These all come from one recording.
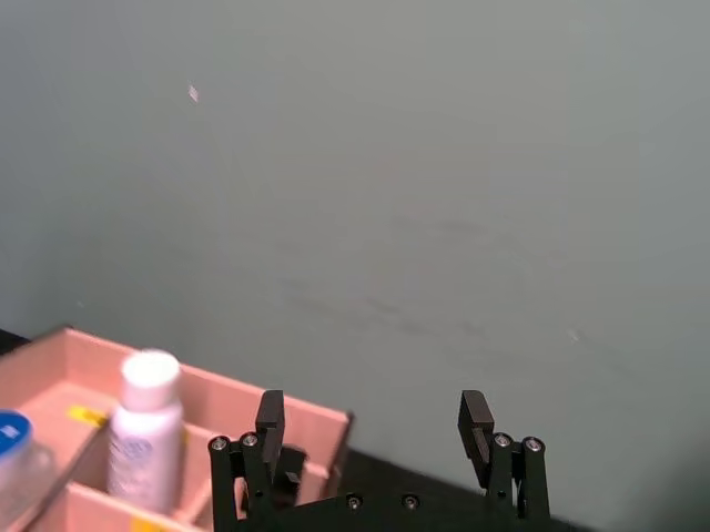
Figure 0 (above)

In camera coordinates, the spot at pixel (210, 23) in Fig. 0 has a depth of 446 millimeters.
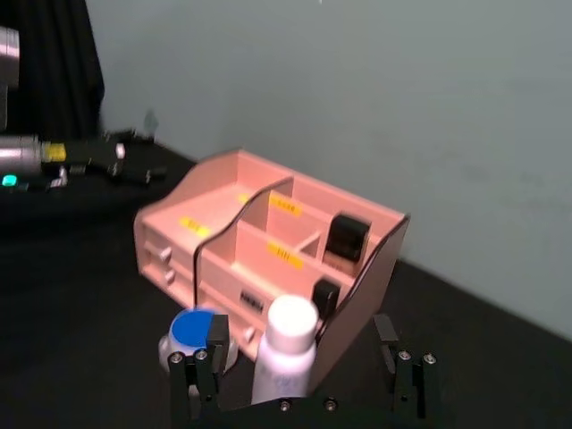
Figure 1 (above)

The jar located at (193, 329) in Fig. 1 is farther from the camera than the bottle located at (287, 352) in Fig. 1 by 89 millimeters.
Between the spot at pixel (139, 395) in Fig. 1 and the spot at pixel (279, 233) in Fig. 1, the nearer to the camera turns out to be the spot at pixel (139, 395) in Fig. 1.
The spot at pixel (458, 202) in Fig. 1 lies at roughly 509 millimeters from the camera.
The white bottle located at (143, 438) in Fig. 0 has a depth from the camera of 273 millimeters.
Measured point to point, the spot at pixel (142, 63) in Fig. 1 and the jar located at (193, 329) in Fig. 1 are 763 millimeters apart.
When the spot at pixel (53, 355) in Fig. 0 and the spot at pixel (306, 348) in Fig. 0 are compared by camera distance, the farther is the spot at pixel (306, 348) in Fig. 0.
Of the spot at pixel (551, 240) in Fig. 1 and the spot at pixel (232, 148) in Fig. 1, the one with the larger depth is the spot at pixel (232, 148) in Fig. 1.
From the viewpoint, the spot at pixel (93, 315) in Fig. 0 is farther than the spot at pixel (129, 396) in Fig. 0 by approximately 303 millimeters.
